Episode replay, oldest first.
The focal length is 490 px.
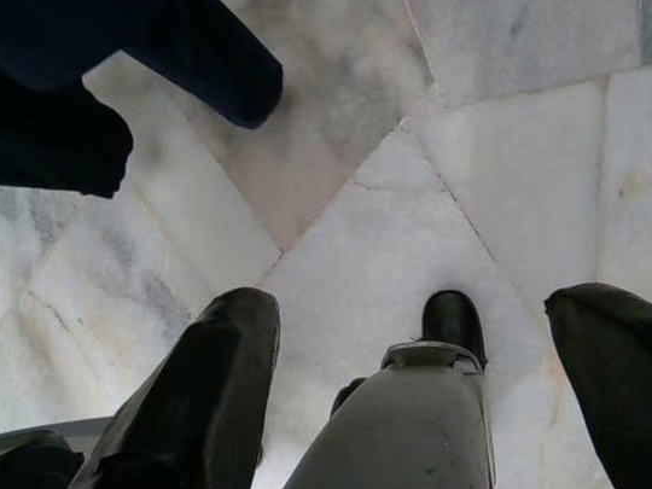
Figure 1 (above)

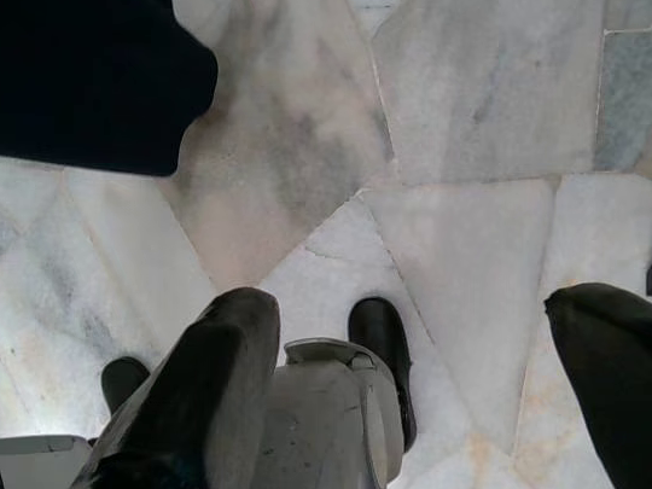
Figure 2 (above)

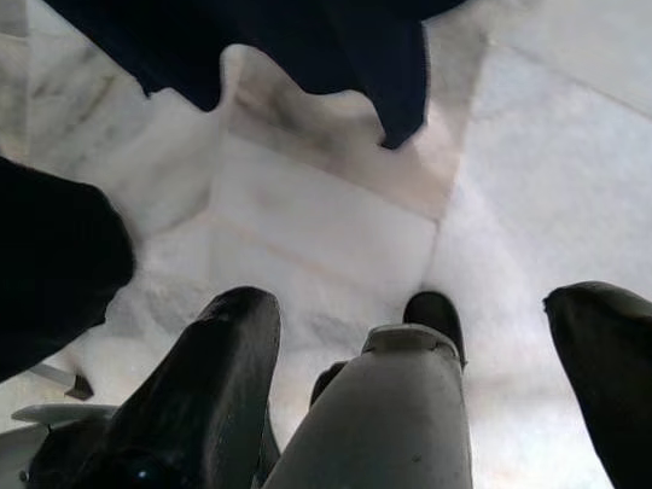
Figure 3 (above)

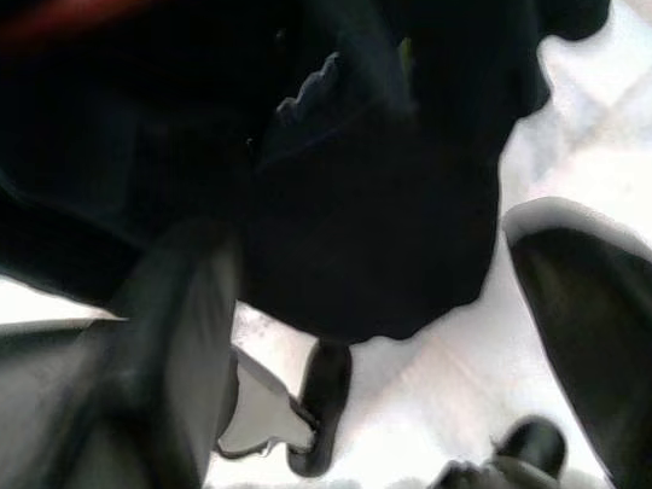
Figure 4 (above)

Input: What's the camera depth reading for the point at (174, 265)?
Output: 7.5 centimetres
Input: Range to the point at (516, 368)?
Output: 61.2 centimetres
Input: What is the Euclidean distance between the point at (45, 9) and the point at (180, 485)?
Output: 12.7 centimetres
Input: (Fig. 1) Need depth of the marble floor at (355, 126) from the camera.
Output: 63.5 centimetres
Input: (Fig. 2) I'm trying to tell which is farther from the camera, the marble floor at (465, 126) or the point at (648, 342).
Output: the marble floor at (465, 126)
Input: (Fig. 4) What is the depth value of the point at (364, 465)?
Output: 65.9 centimetres
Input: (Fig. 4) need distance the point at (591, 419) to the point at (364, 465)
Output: 64.5 centimetres
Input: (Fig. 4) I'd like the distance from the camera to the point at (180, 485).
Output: 6.9 centimetres
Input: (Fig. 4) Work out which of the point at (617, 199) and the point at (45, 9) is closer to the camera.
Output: the point at (45, 9)
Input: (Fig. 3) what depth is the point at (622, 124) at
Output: 56.1 centimetres
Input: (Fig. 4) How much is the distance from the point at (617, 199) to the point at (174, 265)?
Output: 69.9 centimetres
